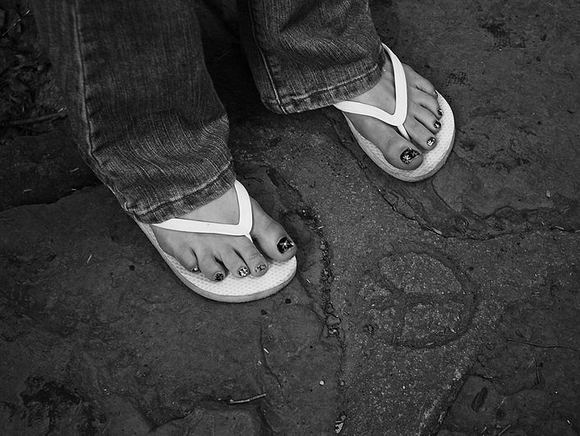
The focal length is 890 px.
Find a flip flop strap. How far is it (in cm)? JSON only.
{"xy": [216, 226], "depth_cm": 80.7}
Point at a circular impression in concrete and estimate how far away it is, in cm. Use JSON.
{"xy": [416, 301], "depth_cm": 83.7}
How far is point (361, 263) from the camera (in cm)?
85.4
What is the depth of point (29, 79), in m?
0.97
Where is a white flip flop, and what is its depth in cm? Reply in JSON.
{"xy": [229, 282], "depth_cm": 82.0}
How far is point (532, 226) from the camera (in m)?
0.88
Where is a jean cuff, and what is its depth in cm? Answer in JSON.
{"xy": [189, 200], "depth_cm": 78.9}
